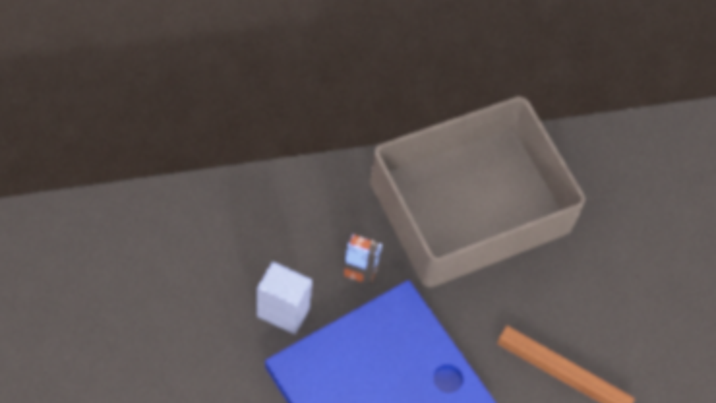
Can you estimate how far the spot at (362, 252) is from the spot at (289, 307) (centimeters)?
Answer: 9
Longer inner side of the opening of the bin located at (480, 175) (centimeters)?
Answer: 17
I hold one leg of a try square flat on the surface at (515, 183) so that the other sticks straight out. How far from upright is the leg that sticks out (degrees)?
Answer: 0
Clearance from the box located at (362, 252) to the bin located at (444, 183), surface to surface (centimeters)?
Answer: 4
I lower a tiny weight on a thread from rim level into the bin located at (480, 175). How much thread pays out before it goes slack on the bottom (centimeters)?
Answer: 6
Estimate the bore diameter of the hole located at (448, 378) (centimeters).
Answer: 3
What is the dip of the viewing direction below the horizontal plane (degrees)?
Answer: 61
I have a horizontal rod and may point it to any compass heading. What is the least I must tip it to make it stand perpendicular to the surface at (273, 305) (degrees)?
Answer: 1
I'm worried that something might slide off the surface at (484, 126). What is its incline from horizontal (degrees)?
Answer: 89
